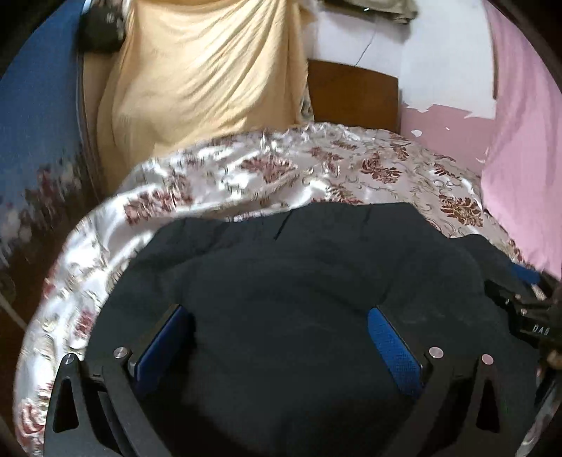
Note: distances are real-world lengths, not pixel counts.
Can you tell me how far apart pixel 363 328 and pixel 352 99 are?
1.548m

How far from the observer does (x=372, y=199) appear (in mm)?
446

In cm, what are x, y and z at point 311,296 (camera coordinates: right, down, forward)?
(1.9, 2.9, 11.8)

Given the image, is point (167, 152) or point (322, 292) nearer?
point (322, 292)

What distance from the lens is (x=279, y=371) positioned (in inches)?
3.40

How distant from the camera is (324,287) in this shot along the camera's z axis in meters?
0.121

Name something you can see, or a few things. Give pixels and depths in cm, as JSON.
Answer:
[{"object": "black garment", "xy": [299, 288], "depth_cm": 12.0}, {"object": "bed", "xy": [316, 172], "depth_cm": 50.9}]

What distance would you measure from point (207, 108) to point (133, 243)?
31.88 inches

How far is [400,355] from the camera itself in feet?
0.228

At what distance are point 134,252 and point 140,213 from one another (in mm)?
66

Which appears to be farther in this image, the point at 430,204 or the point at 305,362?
the point at 430,204

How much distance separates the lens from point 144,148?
2.503 ft

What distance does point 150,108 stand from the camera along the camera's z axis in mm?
688

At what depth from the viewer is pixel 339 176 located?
0.508 m

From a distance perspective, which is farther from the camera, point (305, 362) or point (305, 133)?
point (305, 133)

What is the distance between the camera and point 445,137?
2.815 feet

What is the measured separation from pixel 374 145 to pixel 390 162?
28.4 centimetres

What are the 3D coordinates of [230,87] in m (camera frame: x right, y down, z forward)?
(-0.221, -0.750, 0.810)
